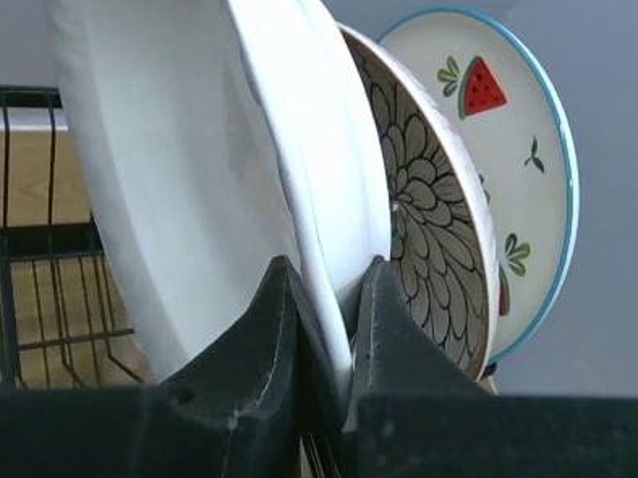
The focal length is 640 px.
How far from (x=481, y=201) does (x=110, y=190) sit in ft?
0.466

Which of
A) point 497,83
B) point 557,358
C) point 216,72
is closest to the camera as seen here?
point 216,72

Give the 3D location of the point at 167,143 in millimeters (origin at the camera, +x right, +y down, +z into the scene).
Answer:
(-54, -35, 232)

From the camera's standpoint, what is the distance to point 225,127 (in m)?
0.210

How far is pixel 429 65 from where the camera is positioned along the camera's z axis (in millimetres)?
365

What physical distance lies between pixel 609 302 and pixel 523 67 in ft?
1.270

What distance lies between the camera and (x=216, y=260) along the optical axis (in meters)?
0.232

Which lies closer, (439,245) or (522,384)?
(439,245)

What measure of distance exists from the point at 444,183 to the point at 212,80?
13.1 centimetres

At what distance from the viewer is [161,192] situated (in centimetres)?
23.8

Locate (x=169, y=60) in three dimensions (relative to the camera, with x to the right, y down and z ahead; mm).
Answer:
(-50, -60, 213)

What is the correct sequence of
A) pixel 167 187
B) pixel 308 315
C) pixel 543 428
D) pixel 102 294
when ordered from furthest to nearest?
pixel 102 294 → pixel 167 187 → pixel 308 315 → pixel 543 428

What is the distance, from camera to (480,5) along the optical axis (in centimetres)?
64.1

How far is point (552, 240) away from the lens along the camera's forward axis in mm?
293

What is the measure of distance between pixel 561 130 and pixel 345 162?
18.1cm

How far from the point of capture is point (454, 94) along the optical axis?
0.353m

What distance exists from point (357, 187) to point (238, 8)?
0.048 meters

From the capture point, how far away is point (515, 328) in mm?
314

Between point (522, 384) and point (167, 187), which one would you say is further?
point (522, 384)

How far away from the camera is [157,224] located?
0.241 metres

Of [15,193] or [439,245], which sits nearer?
[439,245]

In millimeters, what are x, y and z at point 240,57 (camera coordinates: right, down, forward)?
(-12, -29, 101)

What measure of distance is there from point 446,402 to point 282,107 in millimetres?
75
